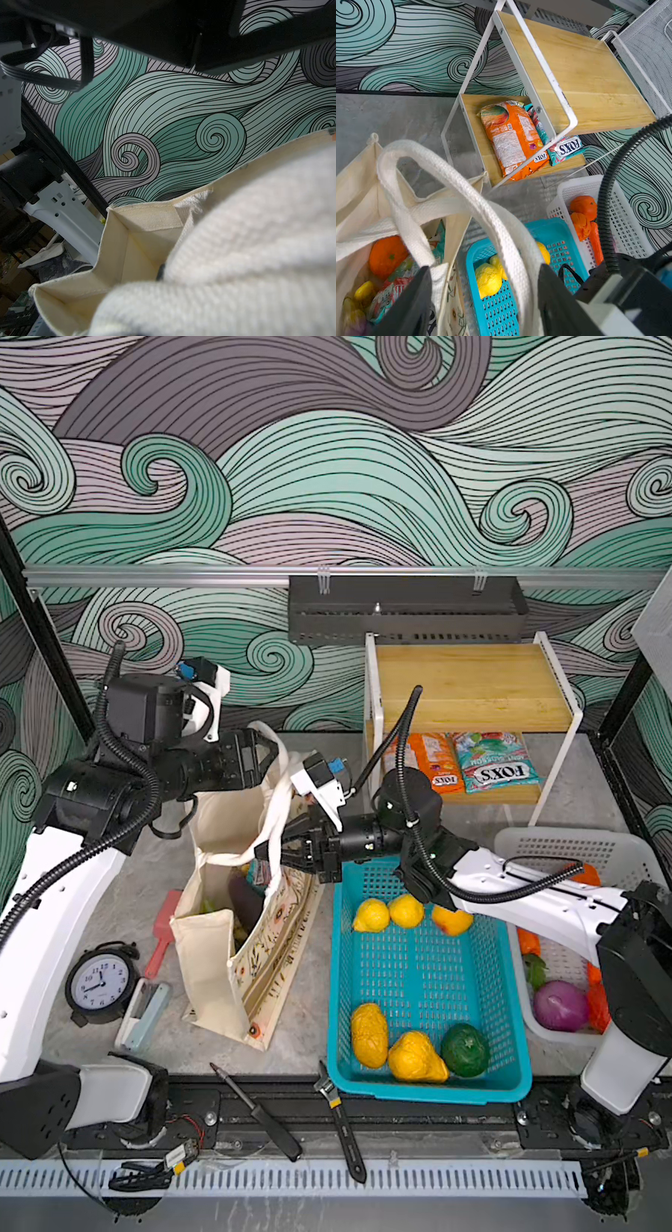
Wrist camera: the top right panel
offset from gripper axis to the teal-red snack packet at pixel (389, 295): left: 121 mm, down: 190 mm
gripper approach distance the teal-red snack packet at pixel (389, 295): 108 mm
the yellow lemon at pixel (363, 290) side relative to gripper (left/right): left
